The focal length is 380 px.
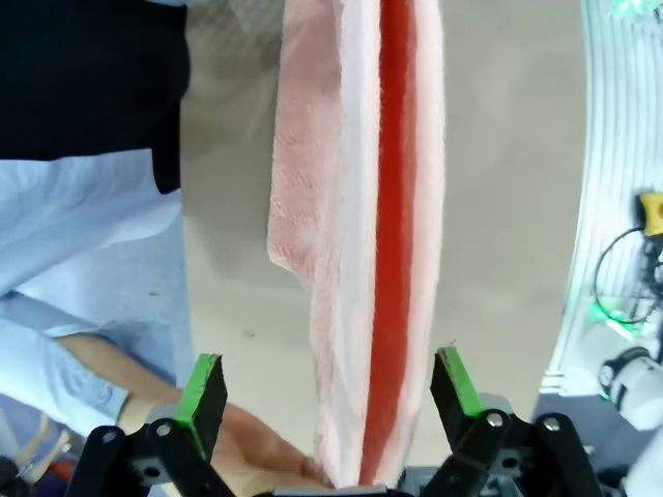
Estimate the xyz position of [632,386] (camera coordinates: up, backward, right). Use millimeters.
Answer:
(-227, -460, 517)

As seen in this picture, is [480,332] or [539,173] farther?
[480,332]

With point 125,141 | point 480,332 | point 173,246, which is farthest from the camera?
point 173,246

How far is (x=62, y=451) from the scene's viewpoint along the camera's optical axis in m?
2.073

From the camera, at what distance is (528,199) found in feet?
1.546

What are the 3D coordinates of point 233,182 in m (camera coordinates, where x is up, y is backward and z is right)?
(0.101, -0.515, -0.136)

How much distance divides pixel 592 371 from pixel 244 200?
72.3 centimetres

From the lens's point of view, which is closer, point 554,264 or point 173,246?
point 554,264

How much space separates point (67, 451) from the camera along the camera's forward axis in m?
2.142

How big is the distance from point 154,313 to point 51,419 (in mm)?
1647

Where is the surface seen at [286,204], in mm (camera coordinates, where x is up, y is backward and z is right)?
(64, -479, -56)

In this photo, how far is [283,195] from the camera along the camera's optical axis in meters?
0.477

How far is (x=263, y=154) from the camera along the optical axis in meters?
0.499

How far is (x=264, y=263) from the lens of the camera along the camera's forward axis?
540mm

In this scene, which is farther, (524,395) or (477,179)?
(524,395)

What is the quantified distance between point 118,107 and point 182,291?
51.21 inches

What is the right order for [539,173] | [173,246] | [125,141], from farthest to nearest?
[173,246] → [539,173] → [125,141]

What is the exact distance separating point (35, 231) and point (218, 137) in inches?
11.03

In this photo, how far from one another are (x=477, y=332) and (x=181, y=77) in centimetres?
57.8

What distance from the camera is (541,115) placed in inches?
17.25

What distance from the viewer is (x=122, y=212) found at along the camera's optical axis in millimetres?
436

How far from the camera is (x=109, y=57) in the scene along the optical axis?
339 millimetres

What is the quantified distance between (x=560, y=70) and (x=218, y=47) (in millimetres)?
492
